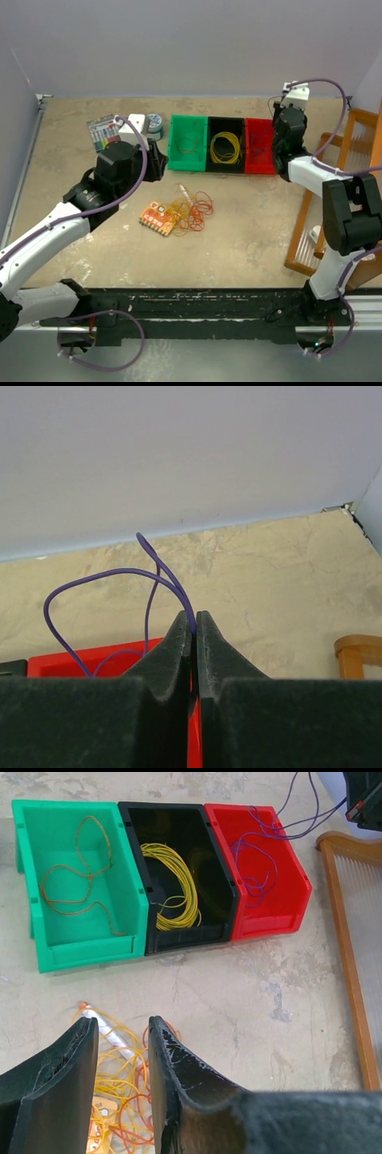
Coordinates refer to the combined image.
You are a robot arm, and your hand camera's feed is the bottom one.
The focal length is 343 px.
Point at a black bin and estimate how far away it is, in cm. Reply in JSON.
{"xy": [172, 883], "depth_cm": 48.1}
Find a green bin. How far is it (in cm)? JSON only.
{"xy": [76, 890], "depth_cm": 43.2}
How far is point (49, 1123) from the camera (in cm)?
6.8
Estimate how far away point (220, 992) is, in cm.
44.7
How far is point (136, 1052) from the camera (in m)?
0.381
